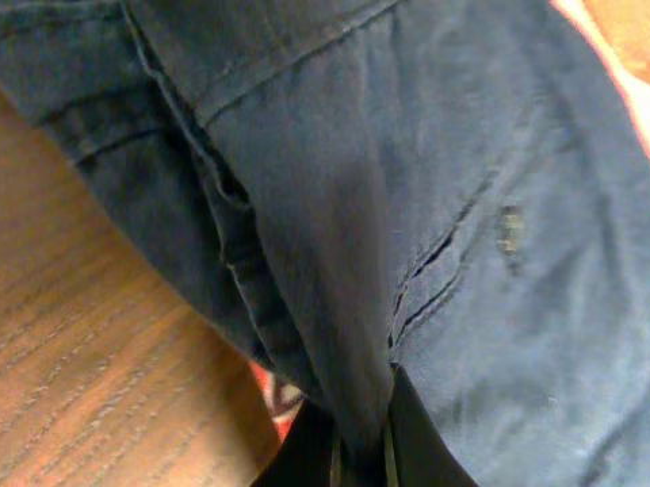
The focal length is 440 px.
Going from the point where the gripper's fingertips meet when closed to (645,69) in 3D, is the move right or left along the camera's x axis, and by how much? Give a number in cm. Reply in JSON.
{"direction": "right", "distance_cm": 19.7}

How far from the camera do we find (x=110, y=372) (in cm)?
13.7

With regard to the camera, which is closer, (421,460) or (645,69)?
(421,460)

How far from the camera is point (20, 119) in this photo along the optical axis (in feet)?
0.445

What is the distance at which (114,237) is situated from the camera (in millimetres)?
142

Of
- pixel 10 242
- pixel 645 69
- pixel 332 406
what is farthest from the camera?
pixel 645 69

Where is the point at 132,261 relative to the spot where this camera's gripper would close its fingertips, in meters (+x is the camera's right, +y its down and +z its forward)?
(-0.068, -0.029, 0.048)

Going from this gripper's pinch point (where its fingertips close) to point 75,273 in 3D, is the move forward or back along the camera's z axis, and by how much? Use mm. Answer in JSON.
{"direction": "forward", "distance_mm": 42}

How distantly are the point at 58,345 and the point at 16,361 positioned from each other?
0.010 metres

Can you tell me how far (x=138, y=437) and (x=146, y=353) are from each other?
25 mm

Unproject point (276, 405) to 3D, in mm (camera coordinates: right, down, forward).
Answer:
(-16, 56, 154)

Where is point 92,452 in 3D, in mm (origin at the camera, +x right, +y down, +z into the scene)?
(-67, 61, 132)

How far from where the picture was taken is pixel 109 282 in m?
0.140

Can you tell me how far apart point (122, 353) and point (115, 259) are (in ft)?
0.095

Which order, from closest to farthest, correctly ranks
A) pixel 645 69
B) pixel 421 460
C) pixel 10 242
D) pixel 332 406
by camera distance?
pixel 421 460
pixel 332 406
pixel 10 242
pixel 645 69

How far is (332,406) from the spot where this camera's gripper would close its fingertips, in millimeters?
12

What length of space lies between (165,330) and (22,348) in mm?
37

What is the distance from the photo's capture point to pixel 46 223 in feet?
0.443

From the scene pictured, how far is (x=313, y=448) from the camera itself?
6.6 cm

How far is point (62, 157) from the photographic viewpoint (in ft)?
0.455

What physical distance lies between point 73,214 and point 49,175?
13mm

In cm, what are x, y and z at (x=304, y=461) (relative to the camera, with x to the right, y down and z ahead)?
(-0.3, 3.0, 6.2)

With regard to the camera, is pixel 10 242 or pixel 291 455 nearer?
pixel 291 455

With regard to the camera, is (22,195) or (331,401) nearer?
(331,401)

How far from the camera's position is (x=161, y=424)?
140 mm

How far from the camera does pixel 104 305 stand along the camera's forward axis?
13.8 centimetres

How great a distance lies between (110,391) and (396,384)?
96 millimetres
